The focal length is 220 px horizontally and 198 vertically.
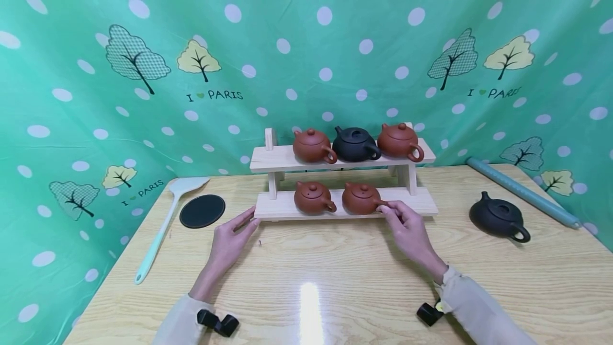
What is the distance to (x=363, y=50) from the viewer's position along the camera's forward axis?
42.1 centimetres

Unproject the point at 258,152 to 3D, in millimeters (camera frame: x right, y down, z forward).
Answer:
(-118, -53, 515)

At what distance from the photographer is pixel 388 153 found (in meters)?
0.46

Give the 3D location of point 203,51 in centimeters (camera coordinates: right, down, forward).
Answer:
(-20.5, -25.8, 42.8)

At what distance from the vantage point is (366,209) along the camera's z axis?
0.45 m

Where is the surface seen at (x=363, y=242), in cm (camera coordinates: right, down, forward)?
(11.4, 16.4, 47.5)

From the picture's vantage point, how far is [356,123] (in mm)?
541

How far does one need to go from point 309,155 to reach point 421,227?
9.95 inches

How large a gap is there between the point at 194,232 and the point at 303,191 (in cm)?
28.3

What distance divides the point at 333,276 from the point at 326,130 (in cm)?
35.4

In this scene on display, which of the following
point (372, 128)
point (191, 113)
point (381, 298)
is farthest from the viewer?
point (372, 128)

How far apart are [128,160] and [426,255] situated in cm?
72.2

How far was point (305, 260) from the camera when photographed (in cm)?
45.4

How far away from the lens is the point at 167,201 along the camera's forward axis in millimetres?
595

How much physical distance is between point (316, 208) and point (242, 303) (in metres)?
0.23

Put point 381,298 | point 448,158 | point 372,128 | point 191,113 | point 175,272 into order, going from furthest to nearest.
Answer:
point 448,158, point 372,128, point 191,113, point 175,272, point 381,298

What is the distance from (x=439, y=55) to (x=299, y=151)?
0.34 metres

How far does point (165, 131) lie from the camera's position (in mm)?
533

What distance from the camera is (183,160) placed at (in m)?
0.61

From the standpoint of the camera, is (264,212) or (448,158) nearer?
(264,212)

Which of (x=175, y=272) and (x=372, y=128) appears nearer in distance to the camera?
(x=175, y=272)

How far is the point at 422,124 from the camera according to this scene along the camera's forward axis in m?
0.56

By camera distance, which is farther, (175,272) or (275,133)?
(275,133)
